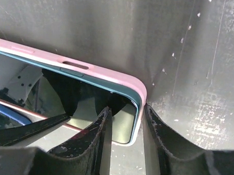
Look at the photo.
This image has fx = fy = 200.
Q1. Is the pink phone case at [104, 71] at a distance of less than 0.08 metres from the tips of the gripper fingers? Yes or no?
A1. Yes.

